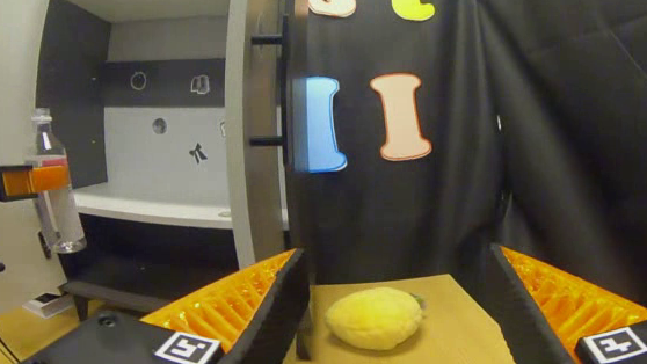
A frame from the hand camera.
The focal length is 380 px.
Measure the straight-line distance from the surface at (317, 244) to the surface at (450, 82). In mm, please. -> 756 millimetres.
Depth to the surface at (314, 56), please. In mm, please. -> 1094 millimetres.
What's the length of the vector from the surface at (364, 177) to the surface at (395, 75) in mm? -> 389 millimetres.
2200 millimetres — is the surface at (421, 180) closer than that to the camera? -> Yes.
